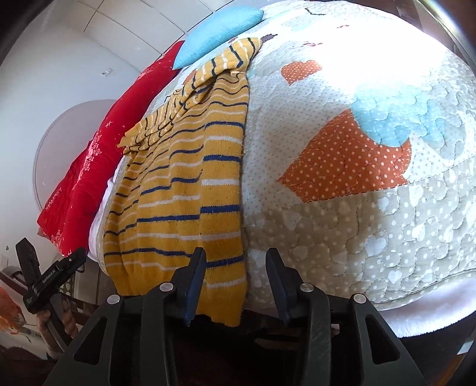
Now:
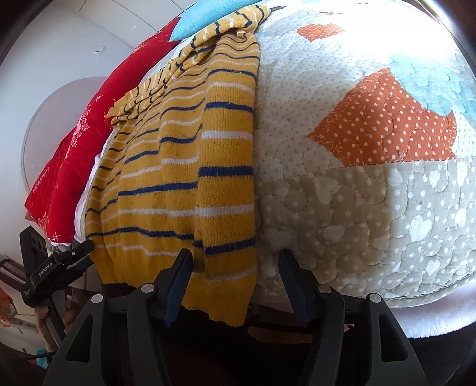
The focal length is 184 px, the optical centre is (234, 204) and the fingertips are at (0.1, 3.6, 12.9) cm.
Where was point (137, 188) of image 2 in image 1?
[154, 216]
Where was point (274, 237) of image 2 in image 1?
[257, 255]
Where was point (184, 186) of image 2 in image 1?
[191, 217]
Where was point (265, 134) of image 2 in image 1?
[248, 178]
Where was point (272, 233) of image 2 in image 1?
[255, 252]
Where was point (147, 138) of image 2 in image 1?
[159, 173]
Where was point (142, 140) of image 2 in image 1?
[155, 176]
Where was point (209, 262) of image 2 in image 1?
[208, 272]
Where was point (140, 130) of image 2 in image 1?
[152, 164]
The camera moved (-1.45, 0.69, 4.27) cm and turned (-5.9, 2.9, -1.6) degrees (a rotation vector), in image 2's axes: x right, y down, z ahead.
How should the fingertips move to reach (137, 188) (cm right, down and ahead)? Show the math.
Match in image 1: (154, 216)
Lens distortion: too large to triangulate
Estimated depth ≈ 16.4 cm
Right of the camera ≈ -9.7 cm
Down from the camera ≈ -1.6 cm
From the fingertips = (right, down, depth) − fingertips = (-9.7, -1.6, 16.4) − (0.1, 3.6, 12.9) = (-9.8, -5.2, 3.5) cm
Is that point where the fingertips would close? no
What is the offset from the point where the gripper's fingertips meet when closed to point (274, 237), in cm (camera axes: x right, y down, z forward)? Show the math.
Match in image 1: (257, 255)
Lens distortion: small
With the camera's turn undone = (257, 255) rotated by (5.9, -2.9, 1.6) degrees = (246, 235)
Shift in x = 246 − 274 = -28 px
Pixels from centre = 246 − 234 = 12 px
Depth = (focal length × move right − pixels from centre × move ahead) / shift = (184 × (-1.45) − 12 × 4.27) / (-28) = (-266.8 − 51.24) / (-28) = -318.04 / (-28) = 11.4 cm
Right of the camera = (x − centre x) × depth / focal length = (274 − 234) × 11.4 / 184 = 2.5 cm
Down from the camera = (y − centre y) × depth / focal length = (237 − 204) × 11.4 / 184 = 2.0 cm
From the fingertips = (right, down, depth) − fingertips = (2.5, 2.0, 11.4) − (0.1, 3.6, 12.9) = (2.4, -1.6, -1.5) cm
Is that point where the fingertips would close? no
